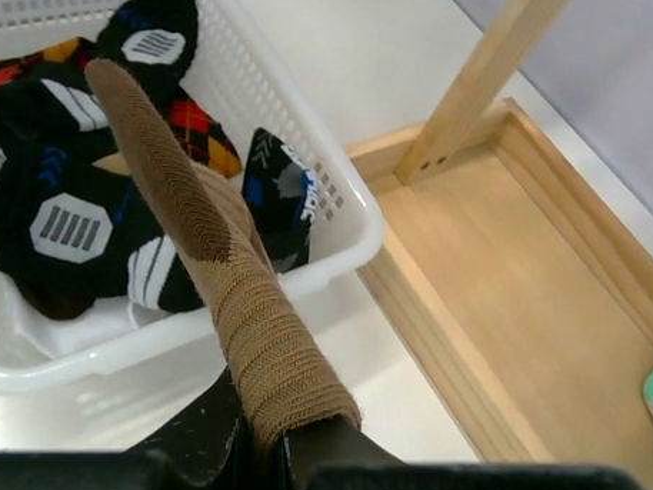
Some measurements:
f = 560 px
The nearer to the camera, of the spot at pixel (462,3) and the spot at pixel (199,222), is the spot at pixel (199,222).
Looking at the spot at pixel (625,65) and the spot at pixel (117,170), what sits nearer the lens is the spot at pixel (117,170).
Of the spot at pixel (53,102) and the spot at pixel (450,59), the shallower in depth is the spot at pixel (53,102).
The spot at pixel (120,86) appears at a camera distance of 11.7 cm.
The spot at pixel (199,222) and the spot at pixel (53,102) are 34.0 cm apart.
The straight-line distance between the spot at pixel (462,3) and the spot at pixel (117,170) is 56.9 cm.
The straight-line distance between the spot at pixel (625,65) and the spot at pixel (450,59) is 18.3 cm.
